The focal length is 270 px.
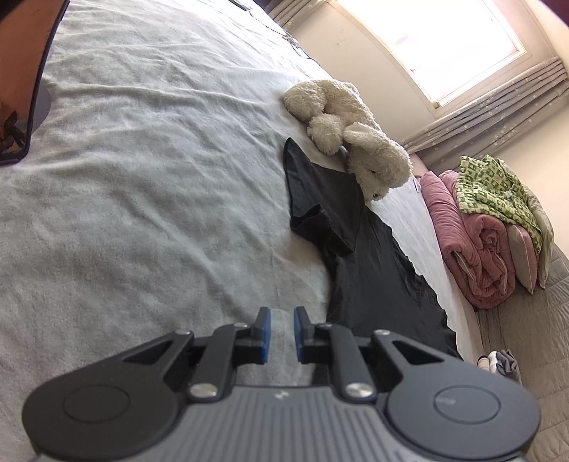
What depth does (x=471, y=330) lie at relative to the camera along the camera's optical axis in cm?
76.4

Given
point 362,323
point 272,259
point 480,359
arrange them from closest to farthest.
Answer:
1. point 272,259
2. point 362,323
3. point 480,359

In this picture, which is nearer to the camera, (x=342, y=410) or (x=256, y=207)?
(x=342, y=410)

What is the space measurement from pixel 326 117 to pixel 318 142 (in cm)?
5.4

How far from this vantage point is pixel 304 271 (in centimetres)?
24.1

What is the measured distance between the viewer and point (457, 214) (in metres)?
0.94

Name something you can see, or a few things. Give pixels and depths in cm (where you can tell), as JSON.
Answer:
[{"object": "black T-shirt", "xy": [373, 266], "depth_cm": 35.0}, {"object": "dark-framed panel", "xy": [21, 89]}, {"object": "pale bed sheet", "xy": [142, 177], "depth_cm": 15.6}, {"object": "cream plush dog", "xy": [355, 142], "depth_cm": 40.2}, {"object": "green patterned cloth", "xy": [494, 188], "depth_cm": 90.9}, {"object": "rolled pink quilt", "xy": [473, 241], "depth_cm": 86.0}]

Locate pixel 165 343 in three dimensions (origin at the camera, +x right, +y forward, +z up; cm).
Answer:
(-3.9, 8.0, -3.1)

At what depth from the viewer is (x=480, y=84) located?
1.53m

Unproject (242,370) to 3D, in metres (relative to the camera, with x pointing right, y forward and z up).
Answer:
(-0.024, 0.149, -0.073)

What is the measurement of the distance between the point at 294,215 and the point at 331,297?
3.55 inches

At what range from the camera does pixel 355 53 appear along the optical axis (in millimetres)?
1788

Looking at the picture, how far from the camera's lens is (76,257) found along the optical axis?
10.7 cm

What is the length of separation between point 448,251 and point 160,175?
1006 millimetres

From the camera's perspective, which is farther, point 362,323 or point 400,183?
point 400,183

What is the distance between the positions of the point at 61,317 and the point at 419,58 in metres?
2.81

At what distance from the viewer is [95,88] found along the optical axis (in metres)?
0.15

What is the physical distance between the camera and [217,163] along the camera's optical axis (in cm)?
22.0
